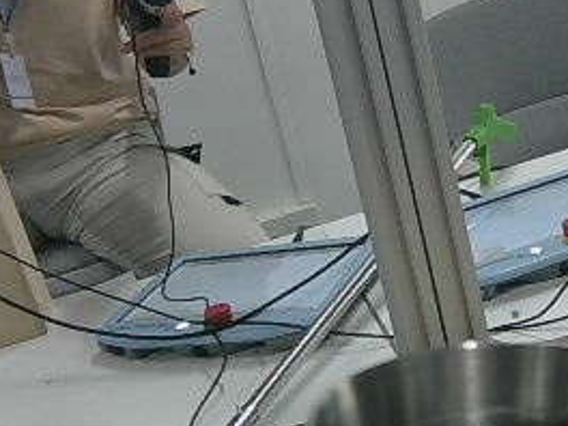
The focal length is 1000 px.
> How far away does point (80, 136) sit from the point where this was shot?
167.9cm
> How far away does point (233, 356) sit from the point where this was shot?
108.2cm
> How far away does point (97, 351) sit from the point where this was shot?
119.9cm
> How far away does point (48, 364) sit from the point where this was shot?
119.7cm
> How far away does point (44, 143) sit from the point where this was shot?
167.3cm
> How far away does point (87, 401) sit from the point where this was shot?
108.4cm
